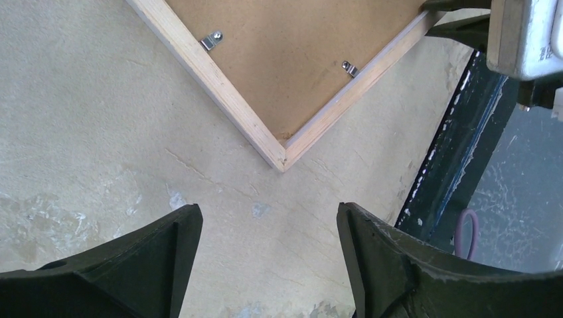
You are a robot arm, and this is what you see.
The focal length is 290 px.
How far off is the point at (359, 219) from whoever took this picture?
That's 12.0 cm.
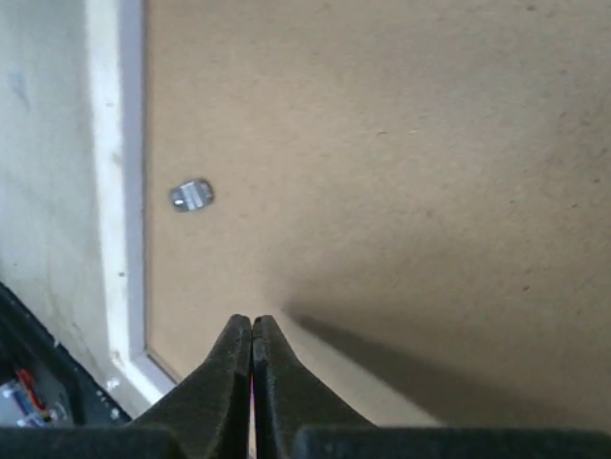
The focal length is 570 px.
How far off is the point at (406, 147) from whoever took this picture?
That's 10.9 cm.
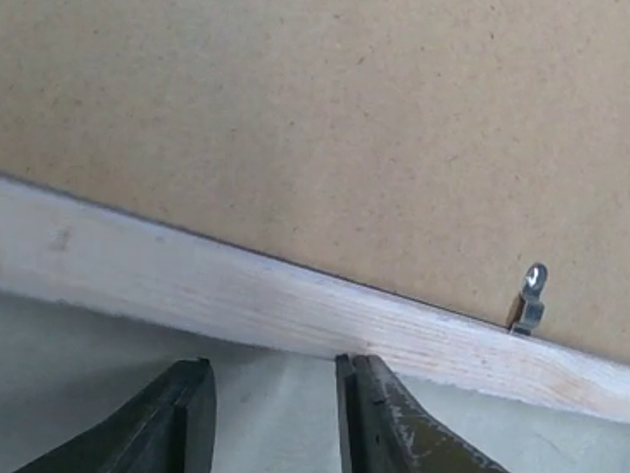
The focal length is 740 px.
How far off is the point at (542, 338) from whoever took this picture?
That's 20.9 cm.
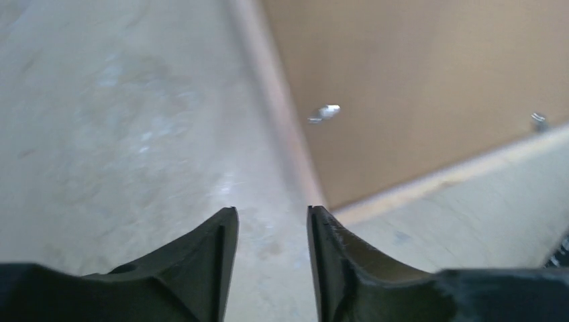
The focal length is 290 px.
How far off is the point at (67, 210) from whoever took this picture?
That's 24.3 cm.
